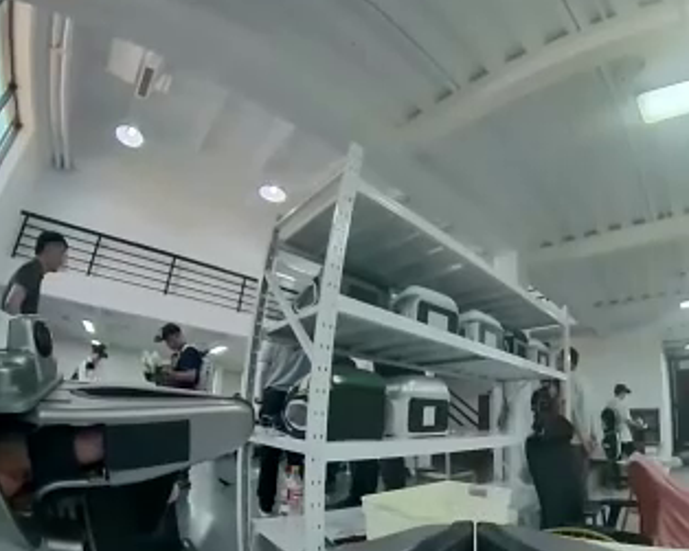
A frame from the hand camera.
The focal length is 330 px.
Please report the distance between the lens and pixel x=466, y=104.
5.6 feet.
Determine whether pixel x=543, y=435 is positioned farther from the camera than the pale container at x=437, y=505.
Yes.
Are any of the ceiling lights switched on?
Yes, several of the ceiling lights are glowing.
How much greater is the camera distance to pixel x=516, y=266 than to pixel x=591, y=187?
1.9 feet.
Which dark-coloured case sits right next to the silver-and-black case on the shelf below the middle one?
A dark green case
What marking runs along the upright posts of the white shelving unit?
A row of small holes
